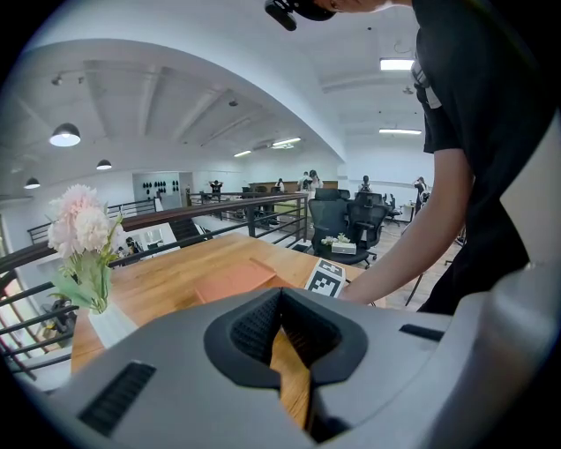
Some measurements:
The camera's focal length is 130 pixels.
[INFO] point (x=381, y=140) depth: 3.95 m.
[INFO] the box @ (x=235, y=280) distance to camera: 0.41 m.
[INFO] farther one between point (x=317, y=247) and point (x=331, y=182): Point (x=331, y=182).
